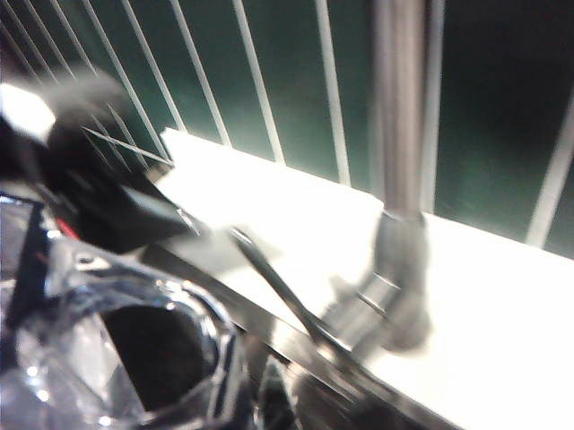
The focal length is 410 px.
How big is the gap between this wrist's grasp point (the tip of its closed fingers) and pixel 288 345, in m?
0.245

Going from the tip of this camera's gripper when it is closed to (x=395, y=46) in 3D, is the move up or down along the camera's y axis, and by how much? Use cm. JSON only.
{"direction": "up", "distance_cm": 10.2}

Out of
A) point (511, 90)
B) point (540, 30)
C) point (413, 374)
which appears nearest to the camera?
point (540, 30)

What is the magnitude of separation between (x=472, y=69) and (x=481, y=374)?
0.205m

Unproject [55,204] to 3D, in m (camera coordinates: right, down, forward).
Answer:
(-0.159, -0.006, 0.275)

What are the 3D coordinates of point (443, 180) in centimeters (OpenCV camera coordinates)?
(11.1, -2.4, 29.9)

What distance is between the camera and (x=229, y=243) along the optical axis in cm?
43.2

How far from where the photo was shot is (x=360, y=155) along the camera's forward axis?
33.4 cm

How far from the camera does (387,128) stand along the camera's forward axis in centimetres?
18.6

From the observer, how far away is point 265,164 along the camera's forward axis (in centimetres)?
43.3

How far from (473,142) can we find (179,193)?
0.359 metres

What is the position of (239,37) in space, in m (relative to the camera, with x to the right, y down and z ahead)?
(-0.043, -0.143, 0.332)

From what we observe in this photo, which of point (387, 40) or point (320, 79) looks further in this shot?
point (320, 79)

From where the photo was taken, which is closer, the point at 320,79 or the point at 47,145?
the point at 47,145

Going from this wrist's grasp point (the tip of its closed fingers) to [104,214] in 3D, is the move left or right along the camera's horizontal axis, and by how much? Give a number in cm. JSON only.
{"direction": "left", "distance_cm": 11.8}

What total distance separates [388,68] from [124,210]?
199 millimetres

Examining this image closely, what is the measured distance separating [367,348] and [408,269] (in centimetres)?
5.3

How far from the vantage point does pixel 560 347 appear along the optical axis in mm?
289

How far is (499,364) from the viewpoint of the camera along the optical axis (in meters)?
0.290

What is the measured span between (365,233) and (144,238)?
19.7 cm

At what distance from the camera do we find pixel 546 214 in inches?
10.45

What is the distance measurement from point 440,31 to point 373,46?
9.0cm

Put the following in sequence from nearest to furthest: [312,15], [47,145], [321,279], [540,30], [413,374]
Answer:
[540,30] < [47,145] < [312,15] < [413,374] < [321,279]

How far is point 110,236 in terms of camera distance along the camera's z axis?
287 millimetres

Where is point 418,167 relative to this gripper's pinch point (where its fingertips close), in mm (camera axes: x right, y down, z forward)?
(71, -60, 105)

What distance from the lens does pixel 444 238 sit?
0.321 meters

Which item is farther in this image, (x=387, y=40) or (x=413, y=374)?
(x=413, y=374)
